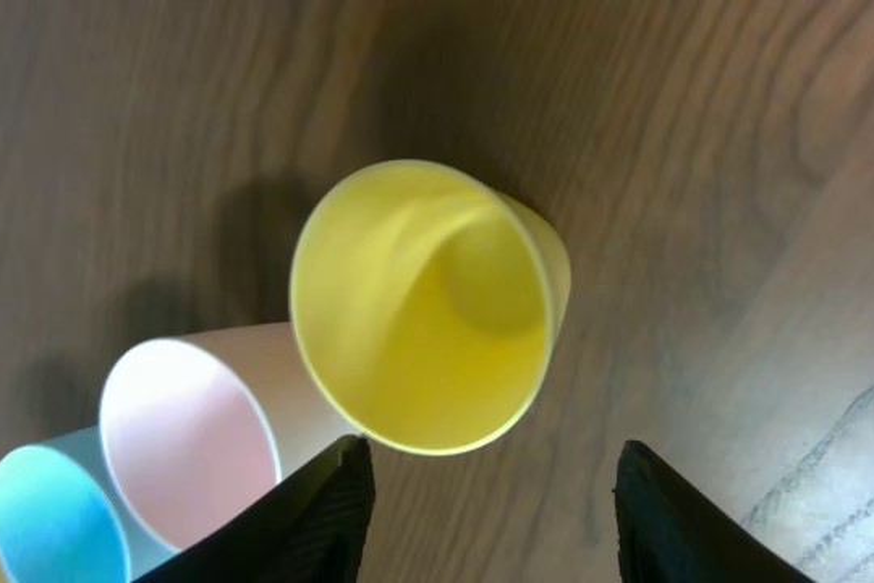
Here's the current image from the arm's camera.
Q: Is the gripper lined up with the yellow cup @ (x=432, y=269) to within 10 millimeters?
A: no
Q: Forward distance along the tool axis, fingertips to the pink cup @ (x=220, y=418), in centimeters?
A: 9.3 centimeters
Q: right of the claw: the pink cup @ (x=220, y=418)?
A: no
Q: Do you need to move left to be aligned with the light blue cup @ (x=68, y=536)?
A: yes
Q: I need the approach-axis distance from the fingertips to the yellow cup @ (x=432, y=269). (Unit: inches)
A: 4.7 inches
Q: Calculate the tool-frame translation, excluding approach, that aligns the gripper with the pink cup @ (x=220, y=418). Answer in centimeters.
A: 10.5 centimeters left, 6.0 centimeters down
